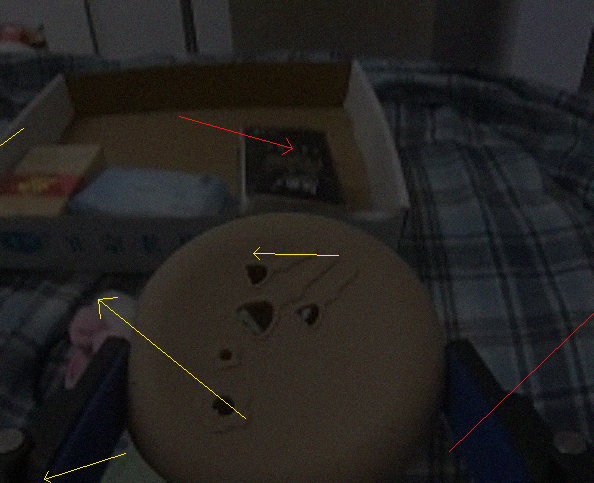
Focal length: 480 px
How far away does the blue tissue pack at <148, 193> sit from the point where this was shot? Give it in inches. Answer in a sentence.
The estimated depth of the blue tissue pack at <148, 193> from the camera is 9.4 in.
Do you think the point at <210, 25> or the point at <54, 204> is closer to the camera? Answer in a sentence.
In the comparison between the point at <210, 25> and the point at <54, 204>, the closer to the camera is the point at <54, 204>.
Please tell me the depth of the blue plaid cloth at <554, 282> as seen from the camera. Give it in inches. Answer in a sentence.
The blue plaid cloth at <554, 282> lies at roughly 8.8 in from the camera.
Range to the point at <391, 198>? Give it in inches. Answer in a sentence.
The distance from the camera to the point at <391, 198> is 9.1 in.
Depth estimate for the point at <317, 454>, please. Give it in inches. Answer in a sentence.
The estimated depth of the point at <317, 454> from the camera is 3.6 in.
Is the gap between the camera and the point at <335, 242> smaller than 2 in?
nope
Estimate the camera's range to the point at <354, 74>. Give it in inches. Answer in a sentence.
The camera depth at the point at <354, 74> is 13.0 in.
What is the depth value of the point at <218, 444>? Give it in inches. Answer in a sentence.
The distance between the lens and the point at <218, 444> is 3.7 in.
